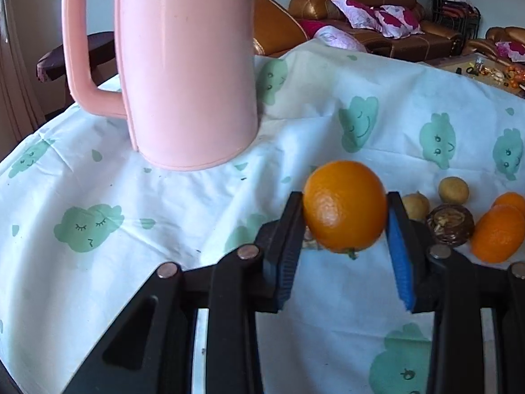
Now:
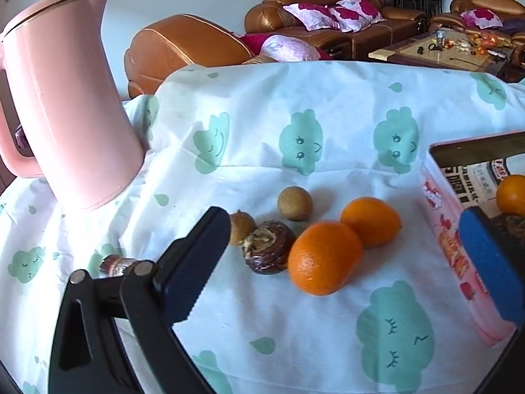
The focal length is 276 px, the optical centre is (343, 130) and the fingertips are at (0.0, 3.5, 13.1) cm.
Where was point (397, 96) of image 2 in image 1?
[510, 118]
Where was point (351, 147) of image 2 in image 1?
[477, 153]
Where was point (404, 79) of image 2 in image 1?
[515, 106]
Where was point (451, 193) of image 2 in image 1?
out of view
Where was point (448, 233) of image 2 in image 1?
out of view
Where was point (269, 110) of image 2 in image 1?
[410, 105]
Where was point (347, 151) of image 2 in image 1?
[474, 156]
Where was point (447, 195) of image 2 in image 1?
out of view
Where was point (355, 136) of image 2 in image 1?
[480, 144]
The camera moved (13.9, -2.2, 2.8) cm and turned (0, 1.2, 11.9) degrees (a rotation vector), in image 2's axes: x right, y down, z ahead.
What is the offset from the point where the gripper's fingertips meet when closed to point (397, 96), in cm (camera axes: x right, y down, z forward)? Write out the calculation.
In image 1: (510, 118)
Lens distortion: too large to triangulate
Depth ≈ 27.0 cm
Right of the camera = (x − centre x) × depth / focal length = (397 − 343) × 27.0 / 276 = 5.3 cm
Down from the camera = (y − centre y) × depth / focal length = (96 − 130) × 27.0 / 276 = -3.3 cm
From the fingertips = (right, down, depth) − fingertips = (5.3, -3.3, 27.0) − (0.0, 3.5, 13.1) = (5.3, -6.8, 13.9) cm
Is that point where the fingertips would close? no
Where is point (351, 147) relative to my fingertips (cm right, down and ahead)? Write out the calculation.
In image 1: (477, 153)
Lens distortion: too large to triangulate
Depth ≈ 26.0 cm
Right of the camera = (x − centre x) × depth / focal length = (351 − 343) × 26.0 / 276 = 0.8 cm
Down from the camera = (y − centre y) × depth / focal length = (147 − 130) × 26.0 / 276 = 1.6 cm
From the fingertips = (right, down, depth) − fingertips = (0.8, 1.6, 26.0) − (0.0, 3.5, 13.1) = (0.8, -1.9, 12.9) cm
Is that point where the fingertips would close? no
